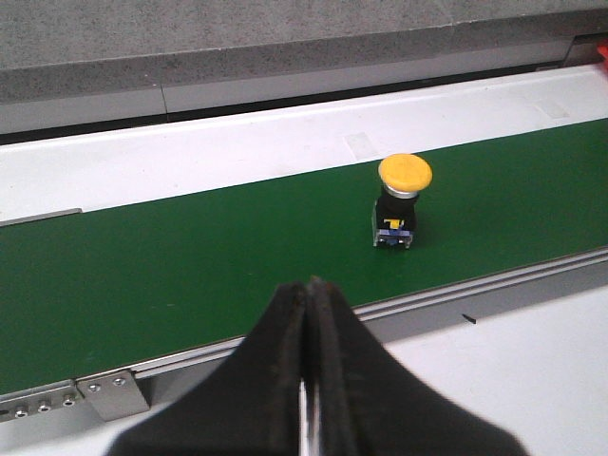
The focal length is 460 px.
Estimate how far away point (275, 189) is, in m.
0.424
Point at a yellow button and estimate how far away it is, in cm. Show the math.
Pixel: (404, 171)
Opposite edges: (379, 172), (431, 172)
Apparent size = 431 - 379 = 52 px
True size ≈ 3.7 cm
Depth = focal length * true size / apparent size = 460 * 3.7 / 52 = 32.7 cm
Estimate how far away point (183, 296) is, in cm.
34.6
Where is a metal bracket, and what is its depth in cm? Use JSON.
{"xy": [112, 393], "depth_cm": 32.1}
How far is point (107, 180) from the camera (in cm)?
52.2
